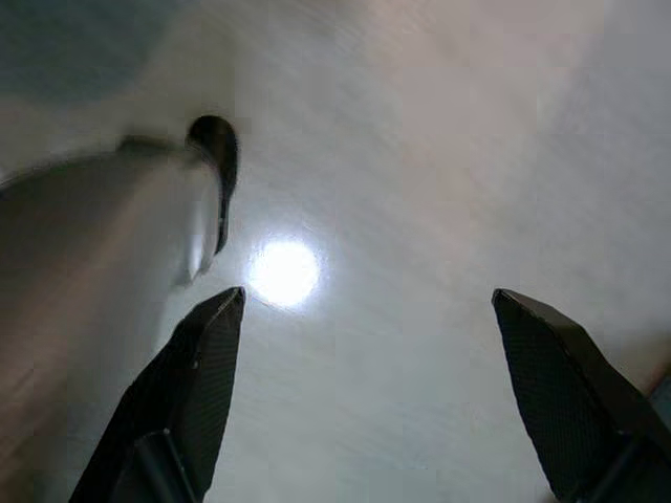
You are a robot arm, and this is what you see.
Operator: Pick the nearer of point (197, 355) and point (409, 245).
Robot: Point (197, 355)
Operator: Which object has the greater depth, point (166, 463) or point (460, 454)?
Robot: Point (460, 454)
Operator: What's the camera depth reading for point (432, 144)?
Robot: 0.595 m
Operator: How far from the camera would you say point (376, 430) is?
Robot: 0.729 m
Operator: Report the depth value at point (394, 26).
Robot: 0.556 m
Operator: how far point (394, 26) from point (166, 463)
Robot: 0.593 m
